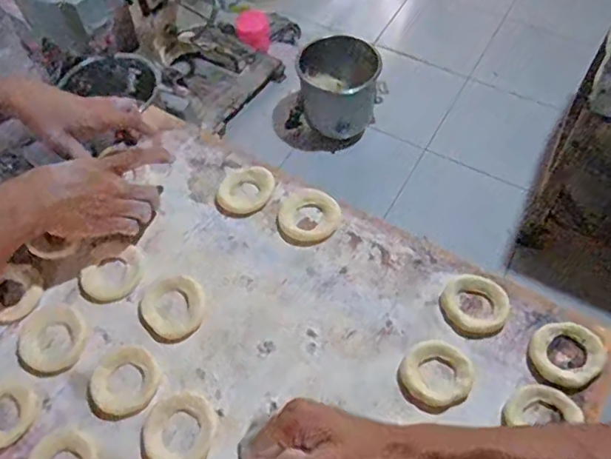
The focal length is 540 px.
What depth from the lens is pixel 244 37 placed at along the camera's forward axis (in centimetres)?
204.7

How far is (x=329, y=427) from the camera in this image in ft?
1.177

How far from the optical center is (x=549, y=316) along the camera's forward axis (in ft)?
1.775

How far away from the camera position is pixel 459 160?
6.160 ft

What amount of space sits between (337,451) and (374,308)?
0.226 m

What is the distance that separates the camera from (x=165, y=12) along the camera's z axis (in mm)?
1878

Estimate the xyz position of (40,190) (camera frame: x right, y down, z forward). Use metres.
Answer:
(-0.295, -0.043, 0.606)

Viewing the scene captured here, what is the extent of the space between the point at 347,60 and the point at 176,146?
120.4cm

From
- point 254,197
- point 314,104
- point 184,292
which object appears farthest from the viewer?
point 314,104

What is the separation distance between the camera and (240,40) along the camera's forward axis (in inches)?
78.83

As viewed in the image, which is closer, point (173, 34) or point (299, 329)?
point (299, 329)

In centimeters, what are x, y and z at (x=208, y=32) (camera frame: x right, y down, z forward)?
(-34.6, -70.7, 195.3)

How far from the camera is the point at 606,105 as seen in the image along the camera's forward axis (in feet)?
3.945

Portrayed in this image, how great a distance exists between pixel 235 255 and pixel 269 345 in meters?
0.109

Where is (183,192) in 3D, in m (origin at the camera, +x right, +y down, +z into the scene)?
(-0.145, -0.044, 0.644)

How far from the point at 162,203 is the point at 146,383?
0.212 metres

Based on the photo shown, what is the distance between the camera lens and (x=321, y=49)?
5.748 feet

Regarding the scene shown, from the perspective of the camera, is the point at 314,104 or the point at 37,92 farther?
the point at 314,104

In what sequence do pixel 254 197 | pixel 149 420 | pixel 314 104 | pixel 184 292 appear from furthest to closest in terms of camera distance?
pixel 314 104 → pixel 254 197 → pixel 184 292 → pixel 149 420

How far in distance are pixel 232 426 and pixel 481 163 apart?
1.563 metres

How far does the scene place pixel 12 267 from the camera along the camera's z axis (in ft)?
1.937

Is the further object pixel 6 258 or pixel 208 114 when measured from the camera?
pixel 208 114

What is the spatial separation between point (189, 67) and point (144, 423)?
1726 millimetres
